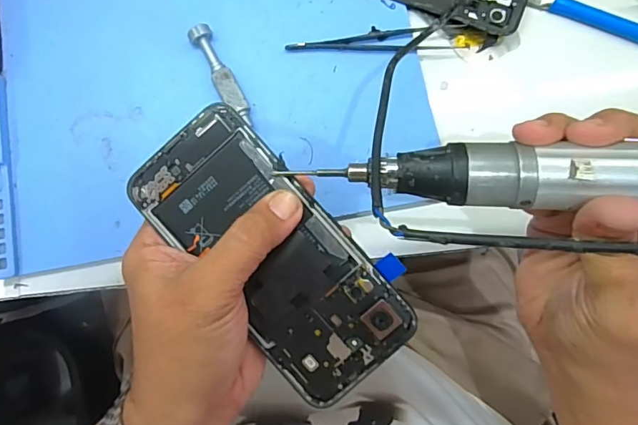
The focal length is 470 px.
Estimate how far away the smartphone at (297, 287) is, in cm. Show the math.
Edge pixels: (170, 139), (373, 372)
Actual span across the line of sight ≈ 16.2 cm
Span in the image = √((373 − 170)² + (372 − 139)²) = 309 px
Depth = focal length × actual span / span in the image = 470 × 16.2 / 309 = 24.6 cm
